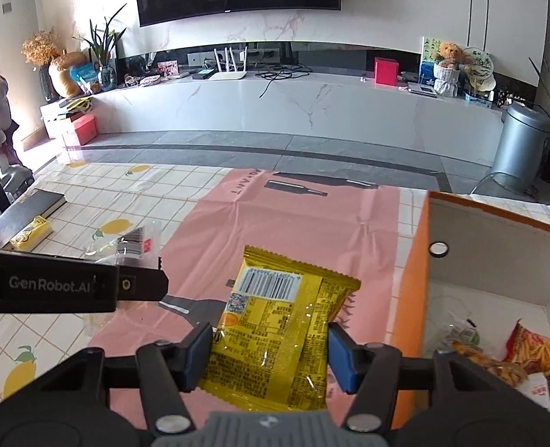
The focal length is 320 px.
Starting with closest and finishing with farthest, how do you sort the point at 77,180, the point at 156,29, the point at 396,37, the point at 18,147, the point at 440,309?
the point at 440,309 < the point at 77,180 < the point at 396,37 < the point at 156,29 < the point at 18,147

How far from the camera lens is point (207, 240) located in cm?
42.7

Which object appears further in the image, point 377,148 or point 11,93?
point 11,93

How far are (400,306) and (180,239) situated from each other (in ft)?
0.957

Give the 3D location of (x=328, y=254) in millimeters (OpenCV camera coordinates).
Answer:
(65, 38, 394)

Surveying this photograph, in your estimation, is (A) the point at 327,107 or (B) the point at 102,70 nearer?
(A) the point at 327,107

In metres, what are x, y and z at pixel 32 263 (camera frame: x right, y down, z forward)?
(-0.072, 0.010, 0.076)

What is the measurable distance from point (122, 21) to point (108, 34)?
12.9cm

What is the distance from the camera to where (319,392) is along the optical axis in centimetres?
11.6

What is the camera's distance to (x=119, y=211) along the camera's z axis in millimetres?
494

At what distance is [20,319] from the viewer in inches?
12.46

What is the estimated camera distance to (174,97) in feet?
5.758

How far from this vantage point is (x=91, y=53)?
186.5 centimetres

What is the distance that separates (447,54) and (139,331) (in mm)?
1777

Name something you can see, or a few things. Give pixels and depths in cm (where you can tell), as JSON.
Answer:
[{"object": "clear wrapper", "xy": [459, 329]}, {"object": "yellow tissue pack", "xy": [31, 233], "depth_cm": 42.9}, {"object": "yellow snack packet", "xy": [275, 329], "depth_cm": 13.3}]

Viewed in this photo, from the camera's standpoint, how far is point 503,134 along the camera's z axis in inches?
49.46

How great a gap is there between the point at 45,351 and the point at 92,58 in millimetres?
2362

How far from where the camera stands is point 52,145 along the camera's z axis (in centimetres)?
207.5
